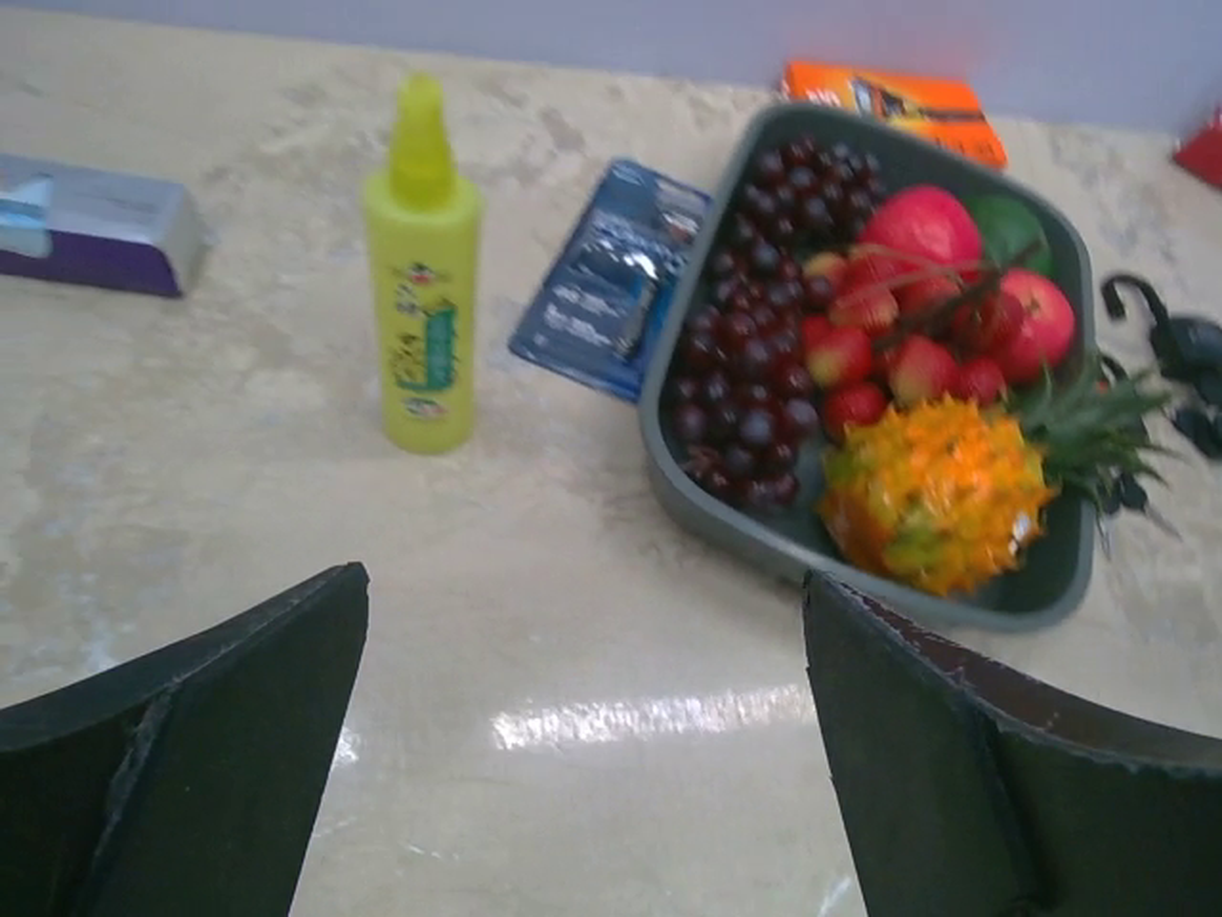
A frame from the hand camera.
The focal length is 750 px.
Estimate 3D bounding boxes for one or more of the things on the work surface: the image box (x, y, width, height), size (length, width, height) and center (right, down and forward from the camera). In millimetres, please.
- yellow glue bottle: [363, 75, 120, 378]; [42, 27, 205]; [-80, -58, 322] mm

